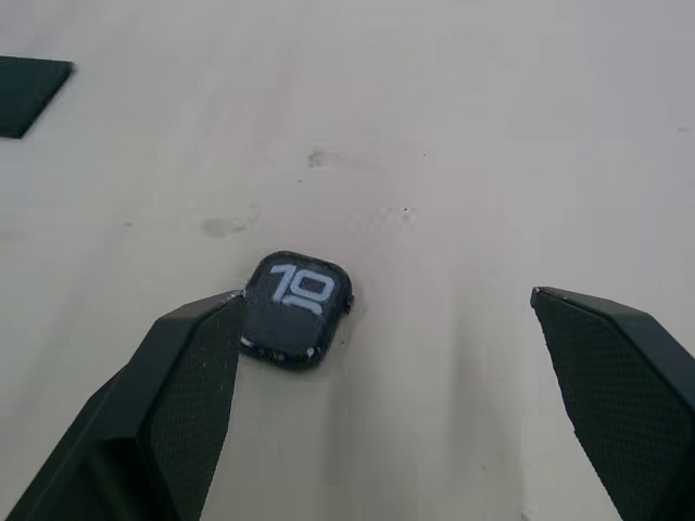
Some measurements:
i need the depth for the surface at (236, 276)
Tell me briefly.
Roughly 0.153 metres.
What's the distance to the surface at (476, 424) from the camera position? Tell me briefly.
I'd estimate 0.125 metres.
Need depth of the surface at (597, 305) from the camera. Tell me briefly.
Its depth is about 0.080 metres.
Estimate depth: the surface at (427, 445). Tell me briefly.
That's 0.123 metres.
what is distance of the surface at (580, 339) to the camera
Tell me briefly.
About 0.082 metres.
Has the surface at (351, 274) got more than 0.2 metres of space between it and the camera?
No
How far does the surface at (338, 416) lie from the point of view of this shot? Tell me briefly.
I'd say 0.127 metres.
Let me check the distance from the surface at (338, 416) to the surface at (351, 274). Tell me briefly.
It comes to 0.049 metres.
